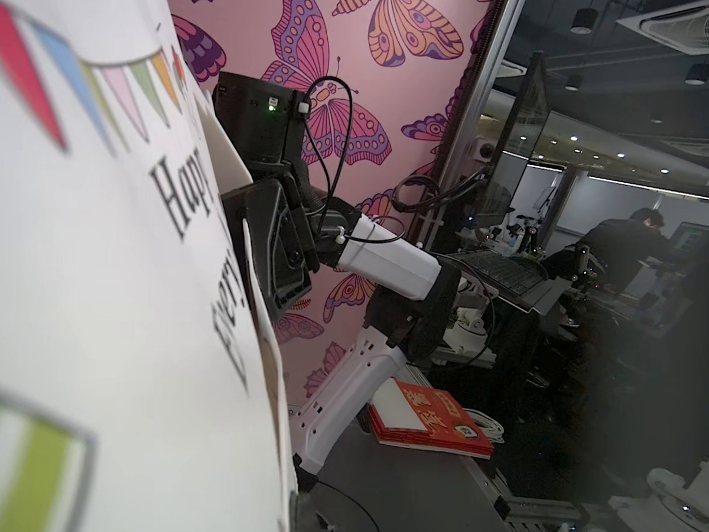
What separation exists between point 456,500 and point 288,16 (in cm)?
82.8

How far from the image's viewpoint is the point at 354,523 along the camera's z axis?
0.619 metres

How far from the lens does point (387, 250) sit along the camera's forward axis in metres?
0.442

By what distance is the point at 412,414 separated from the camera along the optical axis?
2.939 feet

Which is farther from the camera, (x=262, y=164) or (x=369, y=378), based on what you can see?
(x=369, y=378)

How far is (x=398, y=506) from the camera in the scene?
0.687 metres

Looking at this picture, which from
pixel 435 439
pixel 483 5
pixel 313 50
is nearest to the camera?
pixel 313 50

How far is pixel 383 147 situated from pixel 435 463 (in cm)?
59.2

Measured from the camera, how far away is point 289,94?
0.946 ft

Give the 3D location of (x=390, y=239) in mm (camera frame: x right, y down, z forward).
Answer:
(34, -26, 439)

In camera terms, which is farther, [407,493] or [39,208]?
[407,493]

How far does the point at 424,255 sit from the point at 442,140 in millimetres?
339

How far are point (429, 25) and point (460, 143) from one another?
0.183 meters

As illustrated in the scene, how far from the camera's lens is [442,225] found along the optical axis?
776 millimetres

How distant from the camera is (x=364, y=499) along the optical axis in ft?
2.203

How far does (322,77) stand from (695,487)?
936mm

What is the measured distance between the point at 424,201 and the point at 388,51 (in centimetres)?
24.0

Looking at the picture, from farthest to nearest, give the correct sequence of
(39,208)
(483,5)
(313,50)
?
1. (483,5)
2. (313,50)
3. (39,208)

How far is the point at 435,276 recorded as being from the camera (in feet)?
1.693

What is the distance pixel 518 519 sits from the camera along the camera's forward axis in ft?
2.487

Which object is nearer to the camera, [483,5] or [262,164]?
[262,164]

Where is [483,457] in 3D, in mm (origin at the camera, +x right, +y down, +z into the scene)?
(270, 390, 899)

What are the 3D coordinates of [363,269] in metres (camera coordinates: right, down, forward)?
(0.005, 0.004, 0.421)
